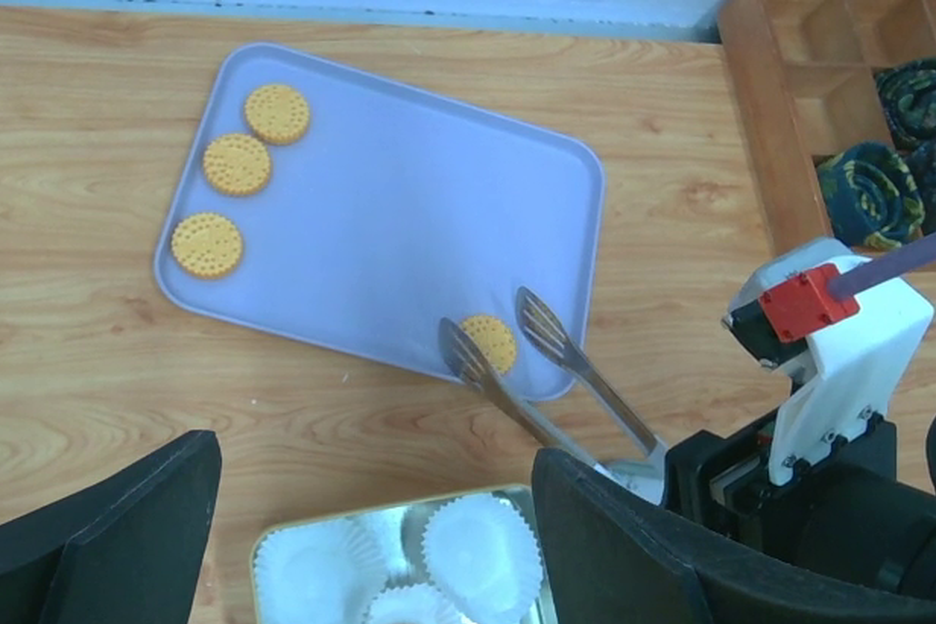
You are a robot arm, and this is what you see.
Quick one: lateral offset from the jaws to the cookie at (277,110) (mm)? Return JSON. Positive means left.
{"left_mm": 79}

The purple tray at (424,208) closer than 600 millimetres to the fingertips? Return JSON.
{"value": true}

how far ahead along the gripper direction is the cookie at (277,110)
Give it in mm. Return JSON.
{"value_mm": 374}

